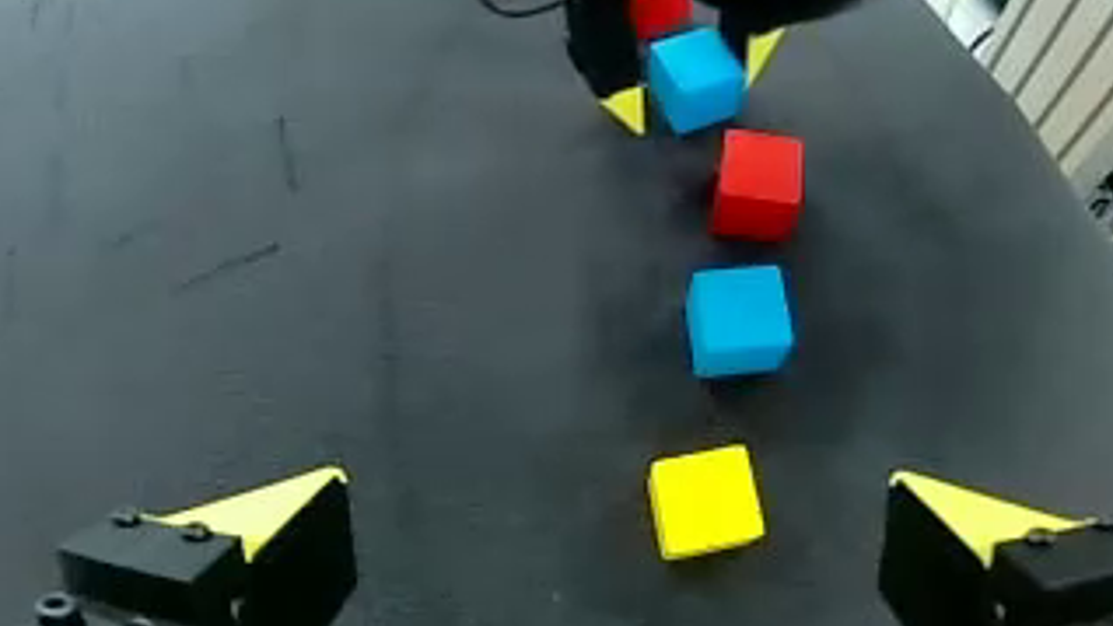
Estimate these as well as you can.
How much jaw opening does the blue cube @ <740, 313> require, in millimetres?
35mm.
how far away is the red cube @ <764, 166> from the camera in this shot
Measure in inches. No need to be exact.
11in.
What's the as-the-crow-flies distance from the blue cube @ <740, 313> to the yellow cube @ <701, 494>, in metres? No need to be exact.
0.06m.
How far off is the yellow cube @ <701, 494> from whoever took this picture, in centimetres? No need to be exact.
21cm.
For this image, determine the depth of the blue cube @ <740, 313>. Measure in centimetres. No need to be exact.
24cm.
